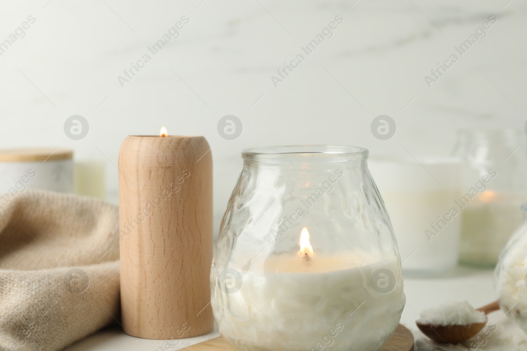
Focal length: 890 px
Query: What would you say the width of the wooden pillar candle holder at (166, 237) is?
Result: around 0.054 m
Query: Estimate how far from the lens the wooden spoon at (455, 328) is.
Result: around 0.534 m
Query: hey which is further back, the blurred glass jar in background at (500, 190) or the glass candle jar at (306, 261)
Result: the blurred glass jar in background
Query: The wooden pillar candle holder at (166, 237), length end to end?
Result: around 0.118 m
